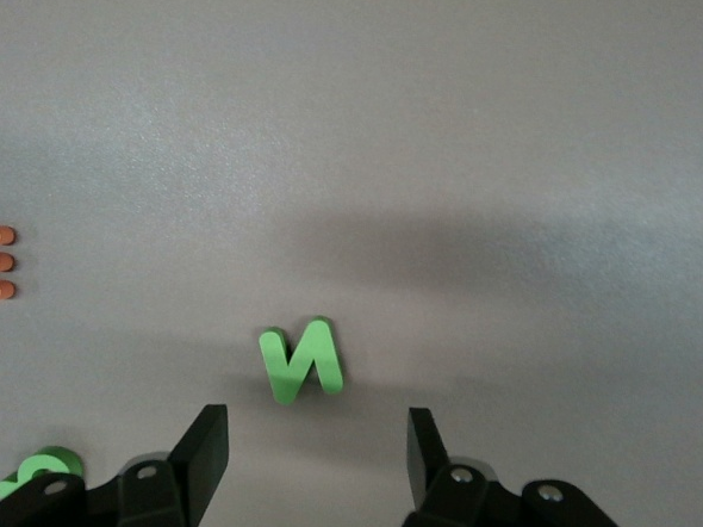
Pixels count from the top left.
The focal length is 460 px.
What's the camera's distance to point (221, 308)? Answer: 8 in
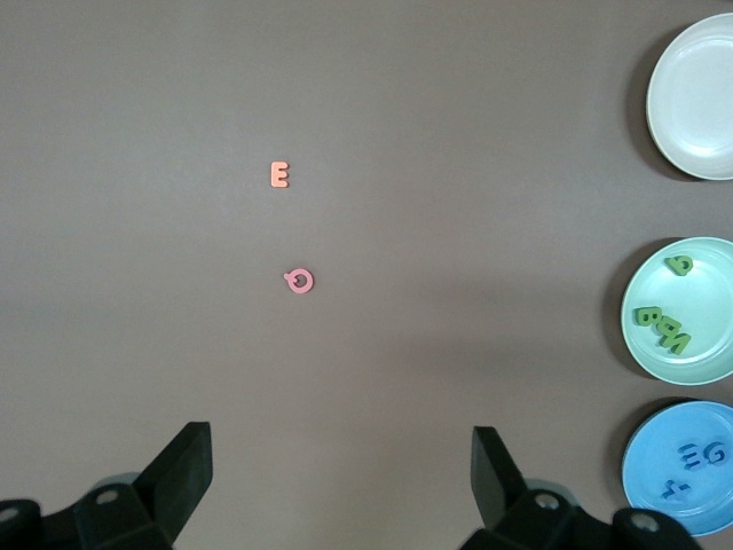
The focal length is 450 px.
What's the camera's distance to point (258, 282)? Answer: 23 in
